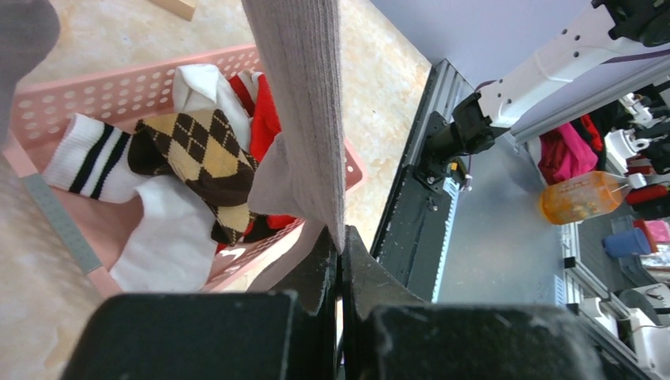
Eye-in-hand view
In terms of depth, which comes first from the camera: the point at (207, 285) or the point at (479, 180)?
Closer: the point at (207, 285)

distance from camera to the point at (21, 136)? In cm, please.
Close to 28.4 cm.

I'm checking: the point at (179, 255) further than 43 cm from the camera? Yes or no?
no

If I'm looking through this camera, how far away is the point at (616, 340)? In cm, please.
I'd say 79.9 cm.

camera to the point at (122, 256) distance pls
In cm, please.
Roughly 31.3 cm.

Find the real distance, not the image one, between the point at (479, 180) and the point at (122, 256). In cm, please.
~66.5 cm

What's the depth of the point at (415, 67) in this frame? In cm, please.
Maybe 76.5 cm.

